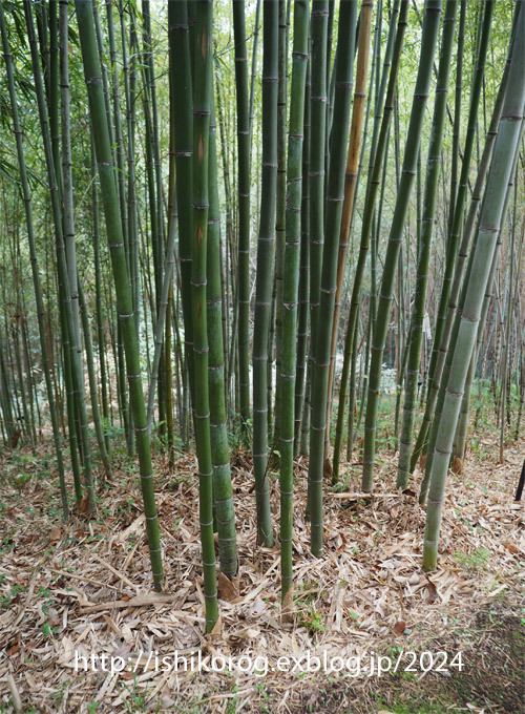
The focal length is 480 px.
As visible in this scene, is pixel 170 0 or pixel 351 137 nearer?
pixel 170 0

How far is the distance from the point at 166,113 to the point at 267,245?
3.57 meters

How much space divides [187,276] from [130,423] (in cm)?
148

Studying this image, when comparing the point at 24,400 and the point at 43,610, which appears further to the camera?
the point at 24,400

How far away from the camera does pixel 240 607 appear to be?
1549 mm

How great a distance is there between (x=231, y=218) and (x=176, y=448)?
58.6 inches

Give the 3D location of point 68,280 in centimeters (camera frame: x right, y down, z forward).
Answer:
(-76, -30, 188)

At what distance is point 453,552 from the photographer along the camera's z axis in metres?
1.87

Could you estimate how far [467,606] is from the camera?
1617 millimetres

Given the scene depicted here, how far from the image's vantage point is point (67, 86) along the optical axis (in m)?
1.73

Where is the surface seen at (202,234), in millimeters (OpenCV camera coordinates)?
(-138, -279, 1091)

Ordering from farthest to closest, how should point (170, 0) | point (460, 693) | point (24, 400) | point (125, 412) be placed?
point (24, 400)
point (125, 412)
point (460, 693)
point (170, 0)

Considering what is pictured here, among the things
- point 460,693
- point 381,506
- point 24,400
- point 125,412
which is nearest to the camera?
point 460,693

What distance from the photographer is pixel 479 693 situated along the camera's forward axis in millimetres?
1305

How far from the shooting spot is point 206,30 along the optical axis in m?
0.97

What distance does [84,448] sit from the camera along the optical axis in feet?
6.86

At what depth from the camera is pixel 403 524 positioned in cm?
201

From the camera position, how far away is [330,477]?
7.07ft

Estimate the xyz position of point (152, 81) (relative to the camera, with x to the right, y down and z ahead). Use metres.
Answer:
(-0.47, -1.19, 2.05)

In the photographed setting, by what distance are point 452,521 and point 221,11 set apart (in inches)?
163

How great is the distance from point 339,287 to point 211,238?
1.95ft

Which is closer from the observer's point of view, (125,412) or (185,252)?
(185,252)

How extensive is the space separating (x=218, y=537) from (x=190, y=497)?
62 cm
